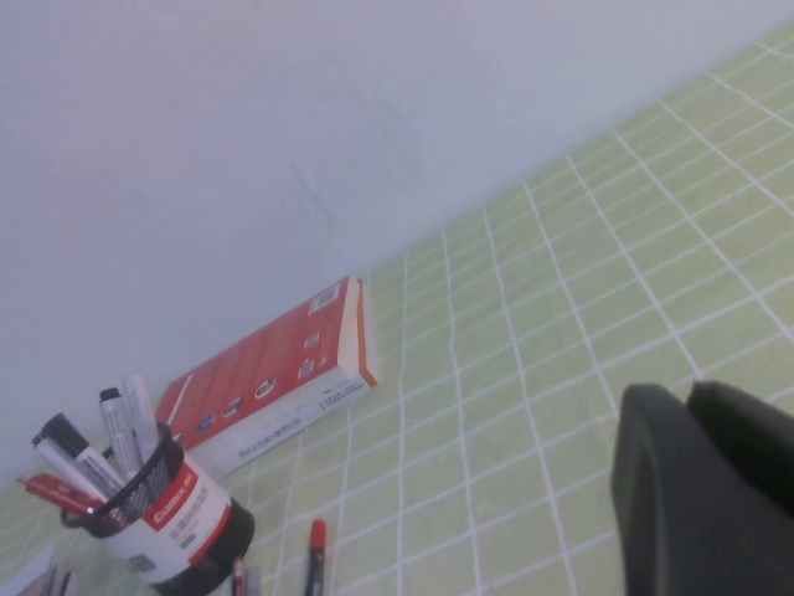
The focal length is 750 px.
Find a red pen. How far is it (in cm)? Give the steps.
Pixel: (47, 487)
Opposite edges: (29, 478), (93, 510)
Size in pixels = √((93 − 29)² + (510 − 478)²) = 72 px
True size ≈ 4.8 cm
Depth = focal length × true size ÷ size in pixels = 750 × 4.8 ÷ 72 = 50.0 cm
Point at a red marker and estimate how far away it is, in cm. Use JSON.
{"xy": [318, 527], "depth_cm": 48.8}
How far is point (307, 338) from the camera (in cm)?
67.9
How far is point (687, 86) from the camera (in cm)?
70.6
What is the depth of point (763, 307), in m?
0.42
